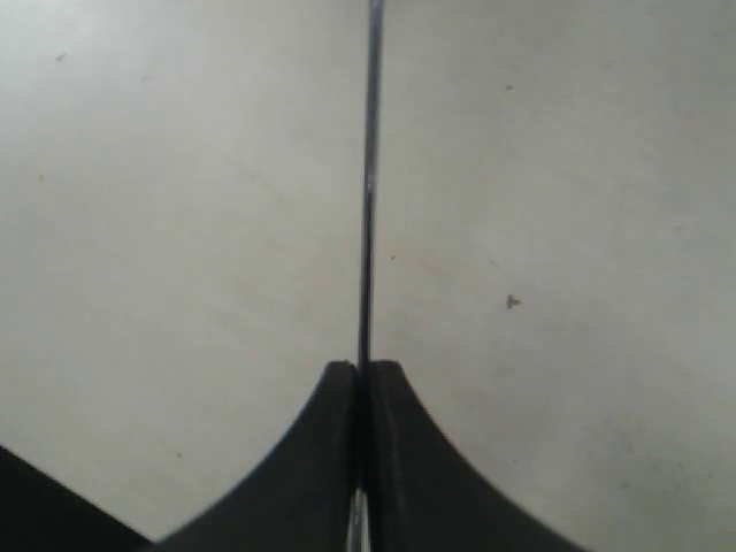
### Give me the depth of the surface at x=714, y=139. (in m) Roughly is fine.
0.18

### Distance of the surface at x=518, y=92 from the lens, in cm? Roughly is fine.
19

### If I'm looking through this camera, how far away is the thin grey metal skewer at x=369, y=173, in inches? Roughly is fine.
8

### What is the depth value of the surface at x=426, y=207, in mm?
201

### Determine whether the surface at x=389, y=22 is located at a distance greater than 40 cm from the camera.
No

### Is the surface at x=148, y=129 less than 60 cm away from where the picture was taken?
Yes

